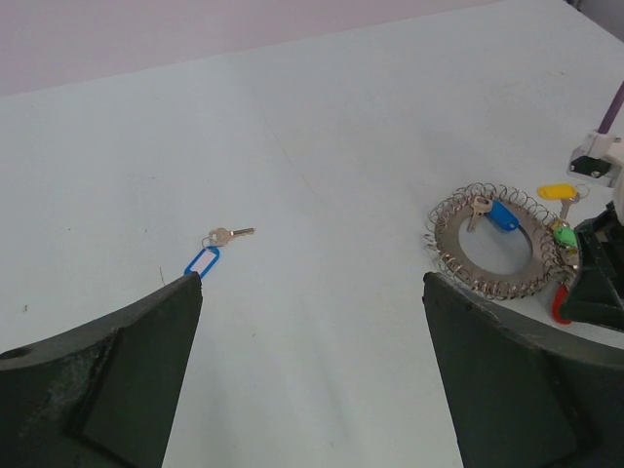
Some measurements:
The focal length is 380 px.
Would cropping away the right half of this picture keep the blue-tagged key at (x=501, y=216) in view?
Answer: no
If you swept your gaze across the photo from one side edge to the other, which edge, right or left, should you start from to reach the green tag at (x=564, y=234) as early as possible?
Answer: right
In a list sorted by decreasing x-coordinate, would an object exactly at the image centre come after or before the blue-tagged key at (x=501, y=216)?
Answer: after
